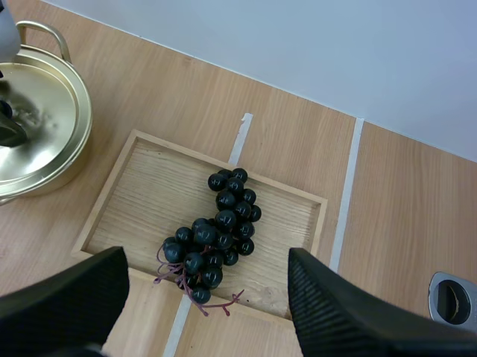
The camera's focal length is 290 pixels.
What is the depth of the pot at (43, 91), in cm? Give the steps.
Actual size ~ 17.8 cm
Opposite edges: (45, 24), (45, 193)
Size in pixels = 193 - 24 = 169 px
Depth = focal length * actual size / size in pixels = 290 * 17.8 / 169 = 30.5 cm
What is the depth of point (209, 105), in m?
0.409
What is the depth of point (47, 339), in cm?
7.0
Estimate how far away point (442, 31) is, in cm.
28.6
